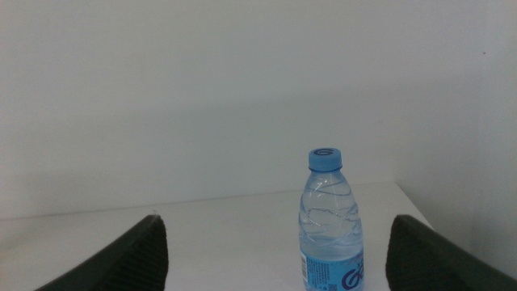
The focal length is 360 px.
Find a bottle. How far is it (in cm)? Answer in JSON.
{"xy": [329, 221], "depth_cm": 35.2}
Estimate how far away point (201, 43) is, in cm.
58.5
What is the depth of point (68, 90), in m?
0.615
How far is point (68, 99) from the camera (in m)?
0.621
